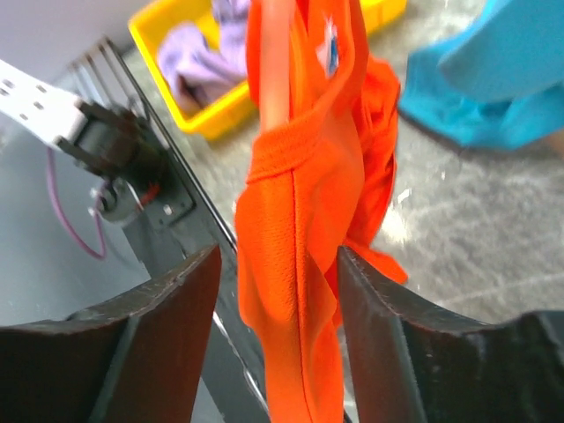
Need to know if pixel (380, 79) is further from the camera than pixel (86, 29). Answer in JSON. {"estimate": false}
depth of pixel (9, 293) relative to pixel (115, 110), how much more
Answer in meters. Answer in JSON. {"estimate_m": 0.127}
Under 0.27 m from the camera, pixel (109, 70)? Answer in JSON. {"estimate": false}
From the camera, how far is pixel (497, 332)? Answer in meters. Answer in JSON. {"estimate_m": 0.038}
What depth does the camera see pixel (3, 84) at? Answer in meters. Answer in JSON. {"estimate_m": 0.346}
